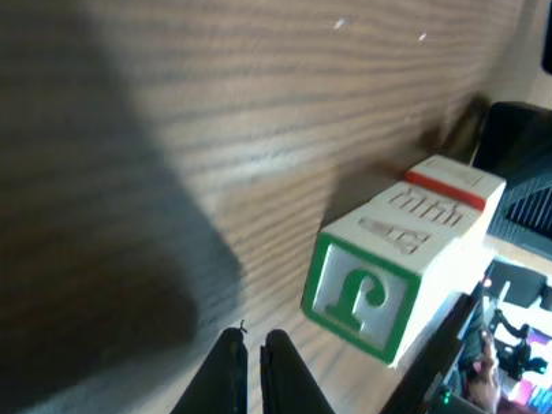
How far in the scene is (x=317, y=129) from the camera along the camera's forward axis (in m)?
0.101

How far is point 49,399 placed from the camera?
0.216 ft

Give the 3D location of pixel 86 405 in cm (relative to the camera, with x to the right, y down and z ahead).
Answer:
(-3.2, 3.3, 7.3)

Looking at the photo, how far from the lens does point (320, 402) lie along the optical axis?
0.064 meters

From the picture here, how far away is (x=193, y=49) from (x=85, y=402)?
0.060m

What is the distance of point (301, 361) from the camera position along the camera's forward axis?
78 millimetres

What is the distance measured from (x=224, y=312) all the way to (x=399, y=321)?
0.047 metres

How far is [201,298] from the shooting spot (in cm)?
8.9

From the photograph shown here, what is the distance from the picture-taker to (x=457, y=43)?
0.159m

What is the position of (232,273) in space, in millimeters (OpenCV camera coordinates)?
(-9, 14, 95)

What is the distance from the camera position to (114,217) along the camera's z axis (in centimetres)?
6.3

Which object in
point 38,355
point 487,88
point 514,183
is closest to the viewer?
point 38,355

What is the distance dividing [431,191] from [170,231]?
0.363 ft

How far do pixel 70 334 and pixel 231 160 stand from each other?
3.8 centimetres

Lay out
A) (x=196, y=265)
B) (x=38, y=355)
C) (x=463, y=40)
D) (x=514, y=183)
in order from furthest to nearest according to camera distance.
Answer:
(x=514, y=183) > (x=463, y=40) > (x=196, y=265) > (x=38, y=355)

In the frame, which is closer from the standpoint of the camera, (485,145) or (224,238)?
(224,238)

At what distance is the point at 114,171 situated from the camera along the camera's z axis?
0.060m

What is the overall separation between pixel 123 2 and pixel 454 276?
132mm

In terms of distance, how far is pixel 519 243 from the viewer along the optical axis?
0.210 meters

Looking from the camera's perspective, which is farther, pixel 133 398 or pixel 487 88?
pixel 487 88

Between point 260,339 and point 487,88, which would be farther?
point 487,88

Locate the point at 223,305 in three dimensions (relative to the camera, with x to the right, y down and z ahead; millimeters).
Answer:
(-12, 21, 97)

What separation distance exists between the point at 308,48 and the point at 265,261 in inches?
1.91
